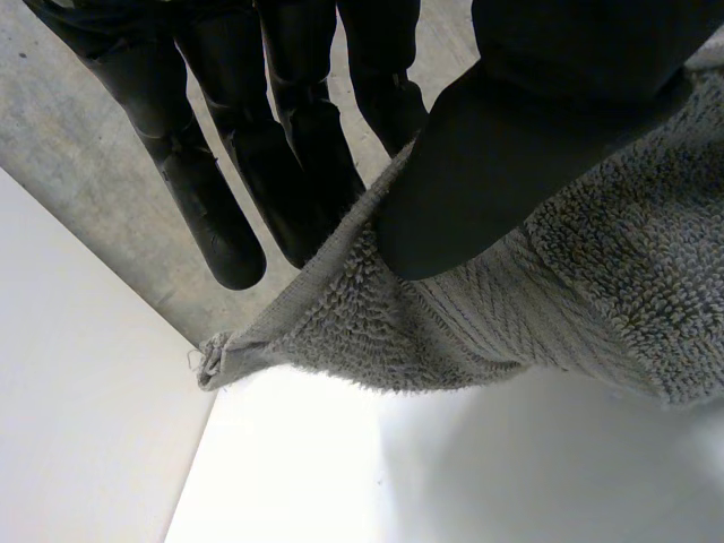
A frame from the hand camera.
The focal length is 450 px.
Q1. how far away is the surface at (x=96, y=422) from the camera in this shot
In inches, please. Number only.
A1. 16.9

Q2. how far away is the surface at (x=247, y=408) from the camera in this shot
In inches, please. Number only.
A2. 18.7

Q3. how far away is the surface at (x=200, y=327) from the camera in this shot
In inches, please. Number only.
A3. 26.1

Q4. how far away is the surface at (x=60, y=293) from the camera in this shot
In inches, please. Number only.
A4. 19.9

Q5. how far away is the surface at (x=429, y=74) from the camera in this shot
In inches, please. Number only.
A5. 23.9

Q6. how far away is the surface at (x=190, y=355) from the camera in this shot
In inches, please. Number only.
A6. 24.8

